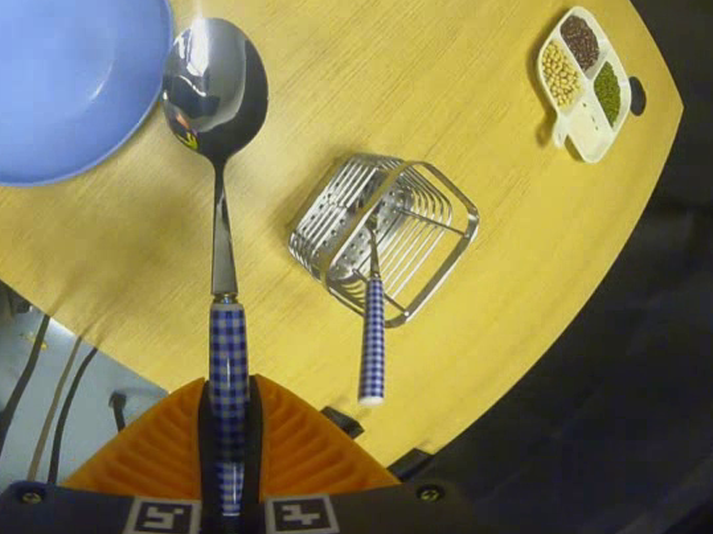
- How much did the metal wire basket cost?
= Can't tell from a photo.
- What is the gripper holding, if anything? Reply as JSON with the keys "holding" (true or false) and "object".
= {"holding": true, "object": "spoon"}
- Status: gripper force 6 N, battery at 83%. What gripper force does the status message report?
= 6 N
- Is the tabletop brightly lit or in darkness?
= The tabletop is brightly lit.
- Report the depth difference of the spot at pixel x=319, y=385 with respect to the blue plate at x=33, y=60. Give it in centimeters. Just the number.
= 18.7
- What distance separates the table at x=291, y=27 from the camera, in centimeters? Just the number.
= 27.8
